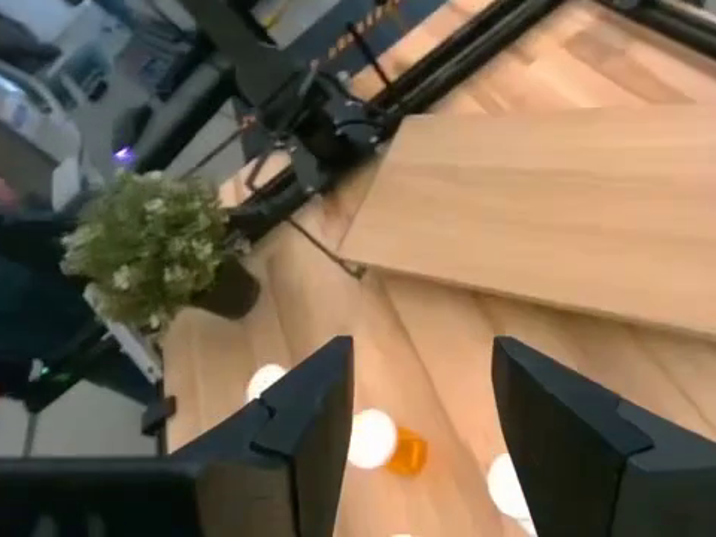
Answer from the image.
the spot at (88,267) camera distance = 489 mm
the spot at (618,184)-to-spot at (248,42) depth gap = 171 mm
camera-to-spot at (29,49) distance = 2889 mm
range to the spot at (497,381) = 103 mm
